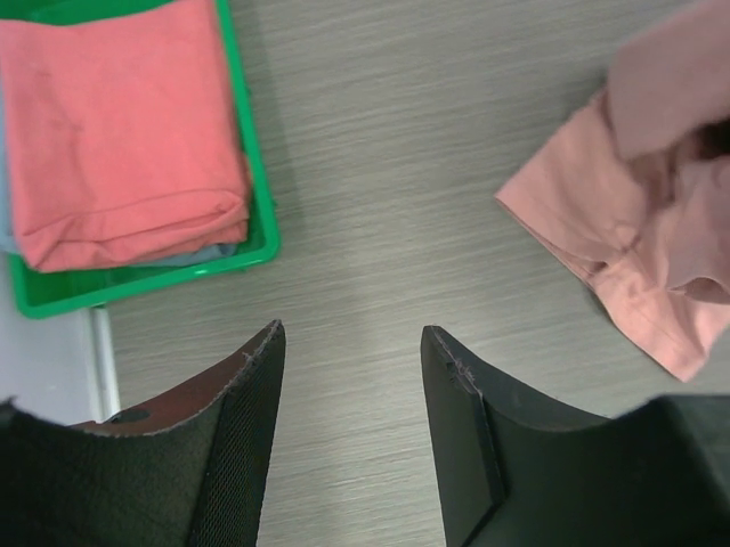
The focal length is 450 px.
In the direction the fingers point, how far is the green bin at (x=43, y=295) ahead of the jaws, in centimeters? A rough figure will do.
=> Still 17 centimeters.
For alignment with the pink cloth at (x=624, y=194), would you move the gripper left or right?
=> Right, I think.
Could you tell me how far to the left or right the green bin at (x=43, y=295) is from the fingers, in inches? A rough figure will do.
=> Around 12 inches left.
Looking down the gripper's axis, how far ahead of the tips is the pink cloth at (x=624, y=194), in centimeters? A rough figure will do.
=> Close to 26 centimeters.
